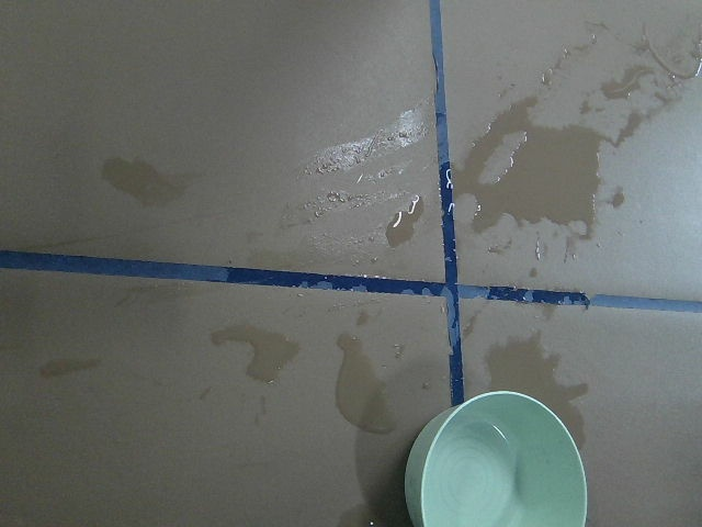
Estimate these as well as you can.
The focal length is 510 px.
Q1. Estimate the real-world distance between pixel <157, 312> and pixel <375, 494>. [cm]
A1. Around 17.5 centimetres.

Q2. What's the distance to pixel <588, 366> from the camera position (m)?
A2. Around 0.401 metres.

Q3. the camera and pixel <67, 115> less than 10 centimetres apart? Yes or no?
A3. No.

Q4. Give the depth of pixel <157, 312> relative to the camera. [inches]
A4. Around 11.8 inches.

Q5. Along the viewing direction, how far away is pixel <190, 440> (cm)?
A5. Around 29.1 centimetres.

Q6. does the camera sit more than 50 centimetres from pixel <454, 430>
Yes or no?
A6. No.

